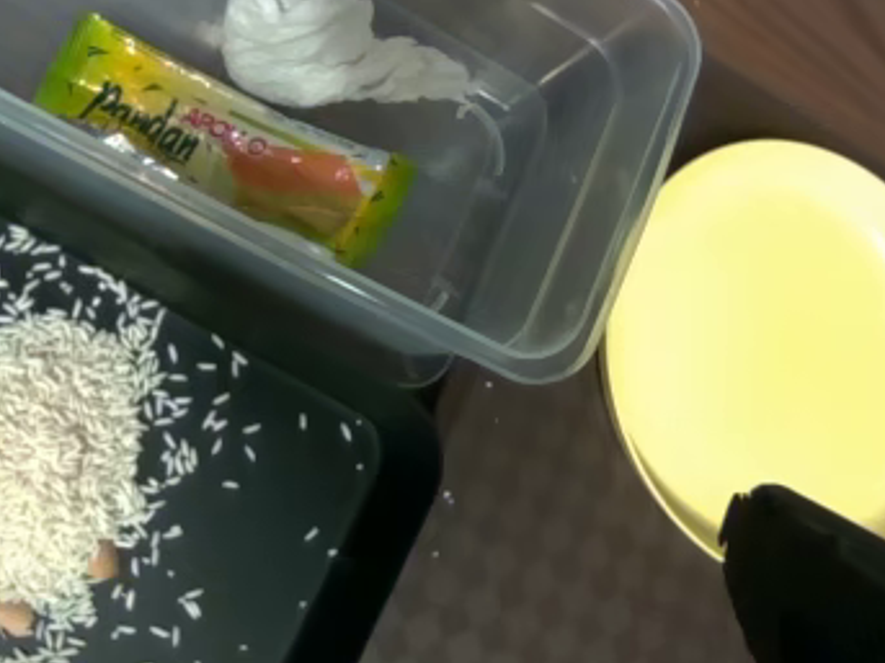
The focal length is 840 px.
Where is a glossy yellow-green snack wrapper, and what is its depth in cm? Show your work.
Pixel: (316, 184)
Edge pixels: (62, 55), (390, 219)
Span in pixels = √((390 - 62)² + (219 - 55)²) = 367 px
Actual span ≈ 13.3 cm
Depth = focal length × actual span / span in pixels = 840 × 13.3 / 367 = 30.4 cm
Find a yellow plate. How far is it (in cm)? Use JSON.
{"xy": [790, 339], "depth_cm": 36.6}
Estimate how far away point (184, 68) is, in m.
0.303
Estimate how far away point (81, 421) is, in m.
0.292
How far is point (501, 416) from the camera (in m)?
0.330
